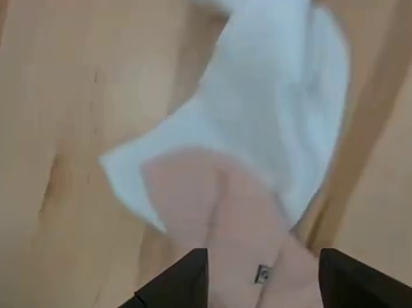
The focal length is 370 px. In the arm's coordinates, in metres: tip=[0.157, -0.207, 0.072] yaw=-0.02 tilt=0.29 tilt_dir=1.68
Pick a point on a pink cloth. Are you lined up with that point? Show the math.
Pink cloth: at (250, 277)
Spot straight below the gripper: (253, 234)
Error right in the picture ~ -0.002 m
Error up in the picture ~ -0.021 m
Picture right, in the arm's axes = (cos(yaw), sin(yaw)) = (cos(-0.02), sin(-0.02)) = (1.000, -0.020)
Picture up, in the arm's axes = (-sin(yaw), cos(yaw)) = (0.020, 1.000)
Move = error right * picture right + error up * picture up = -0.002 * (1.000, -0.020) + (-0.021) * (0.020, 1.000) = (-0.002, -0.021) m
New position = tip + move = (0.157, -0.207) + (-0.002, -0.021) = (0.155, -0.228) m
Length of the move = sqrt((-0.002)**2 + (-0.021)**2) = 0.021 m
Lined up (within 0.02 m)? 0.021 >= 0.02, so no
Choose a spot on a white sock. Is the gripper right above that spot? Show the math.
White sock: at (280, 94)
Spot straight below the gripper: (253, 234)
Error right in the picture ~ 0.011 m
Error up in the picture ~ 0.060 m
Picture right, in the arm's axes = (cos(yaw), sin(yaw)) = (cos(-0.02), sin(-0.02)) = (1.000, -0.020)
Picture up, in the arm's axes = (-sin(yaw), cos(yaw)) = (0.020, 1.000)
Move = error right * picture right + error up * picture up = 0.011 * (1.000, -0.020) + 0.060 * (0.020, 1.000) = (0.012, 0.060) m
New position = tip + move = (0.157, -0.207) + (0.012, 0.060) = (0.169, -0.147) m
Length of the move = sqrt(0.012**2 + 0.060**2) = 0.061 m
Lined up (within 0.02 m)? 0.061 >= 0.02, so no
